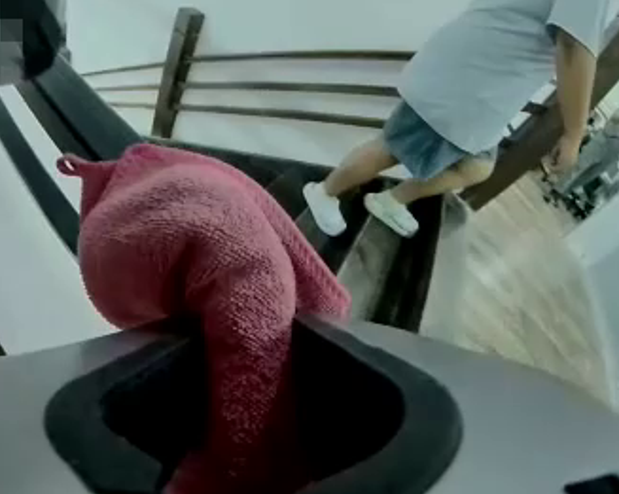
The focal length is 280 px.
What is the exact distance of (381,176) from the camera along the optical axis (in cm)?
156.3

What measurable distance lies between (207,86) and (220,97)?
0.145 meters

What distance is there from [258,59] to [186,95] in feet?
2.617

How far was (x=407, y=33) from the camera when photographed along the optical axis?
115.1cm

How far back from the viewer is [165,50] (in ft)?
5.756

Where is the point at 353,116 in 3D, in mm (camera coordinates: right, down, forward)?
(265, -717, 1515)

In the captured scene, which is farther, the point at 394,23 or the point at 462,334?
the point at 394,23

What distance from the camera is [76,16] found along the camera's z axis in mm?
1922

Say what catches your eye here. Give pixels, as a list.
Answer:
- cloth [195, 262]
- person [489, 72]

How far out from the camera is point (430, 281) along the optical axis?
3.234 ft

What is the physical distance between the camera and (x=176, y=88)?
73.53 inches

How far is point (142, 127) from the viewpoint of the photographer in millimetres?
2343

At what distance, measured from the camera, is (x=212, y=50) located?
160.8cm

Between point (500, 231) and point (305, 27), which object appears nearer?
point (305, 27)

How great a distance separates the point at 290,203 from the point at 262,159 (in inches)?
20.00

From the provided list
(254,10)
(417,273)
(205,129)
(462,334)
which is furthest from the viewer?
(205,129)

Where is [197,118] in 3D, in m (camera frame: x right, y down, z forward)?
(-0.880, -1.008, 2.010)

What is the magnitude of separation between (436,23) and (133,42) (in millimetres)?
2468
